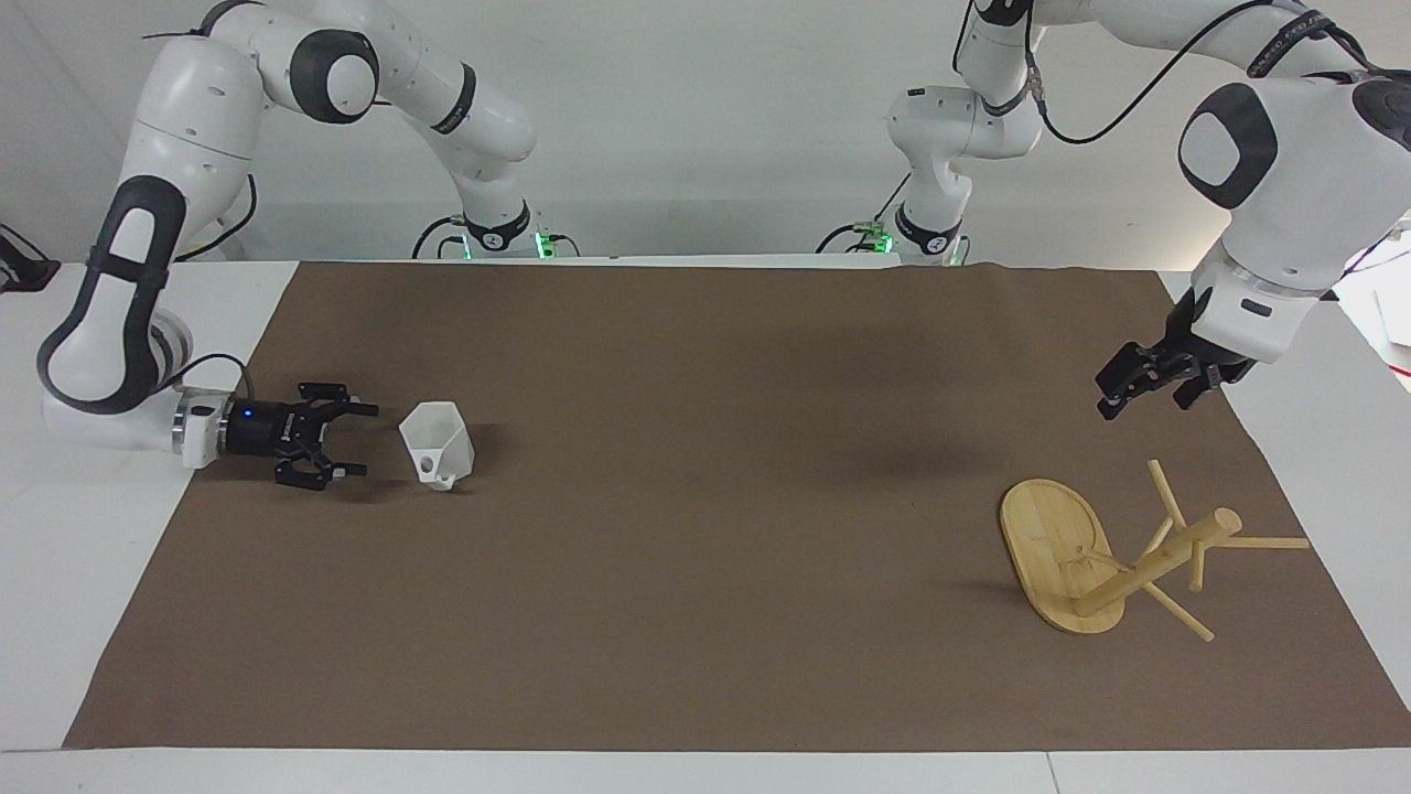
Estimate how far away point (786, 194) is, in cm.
189.1
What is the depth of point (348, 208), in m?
1.85
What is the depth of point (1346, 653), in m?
0.86
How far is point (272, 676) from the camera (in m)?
0.82
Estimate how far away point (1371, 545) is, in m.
0.96
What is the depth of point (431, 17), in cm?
146.2
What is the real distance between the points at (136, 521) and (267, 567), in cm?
21.0
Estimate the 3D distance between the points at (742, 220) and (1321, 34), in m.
1.43
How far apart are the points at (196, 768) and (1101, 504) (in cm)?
118.8
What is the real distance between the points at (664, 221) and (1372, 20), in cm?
171.6
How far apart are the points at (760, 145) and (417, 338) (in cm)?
104.0
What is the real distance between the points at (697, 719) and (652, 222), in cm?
145.6
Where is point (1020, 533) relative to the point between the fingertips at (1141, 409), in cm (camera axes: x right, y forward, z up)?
-3.7, 20.1, -17.3
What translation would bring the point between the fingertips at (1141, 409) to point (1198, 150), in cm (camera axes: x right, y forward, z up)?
-5.0, -15.3, 22.3
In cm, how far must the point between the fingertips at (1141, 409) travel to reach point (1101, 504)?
29.9
